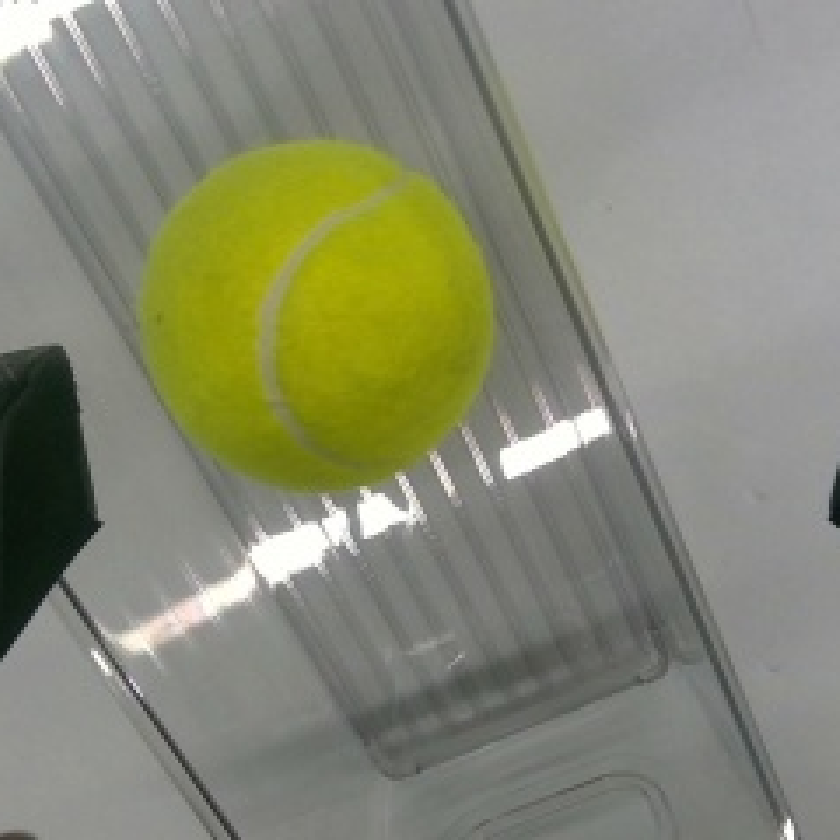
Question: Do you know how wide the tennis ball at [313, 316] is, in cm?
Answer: 6.0 cm

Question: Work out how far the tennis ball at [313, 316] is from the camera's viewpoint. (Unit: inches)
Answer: 4.6 in

